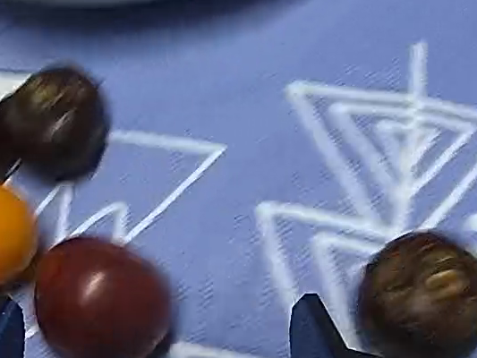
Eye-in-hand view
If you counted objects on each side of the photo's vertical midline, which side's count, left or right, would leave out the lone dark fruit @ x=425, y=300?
left
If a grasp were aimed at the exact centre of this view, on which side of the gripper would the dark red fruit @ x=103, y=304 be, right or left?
left
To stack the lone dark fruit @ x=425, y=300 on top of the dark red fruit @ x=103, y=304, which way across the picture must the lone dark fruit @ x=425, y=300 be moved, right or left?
left
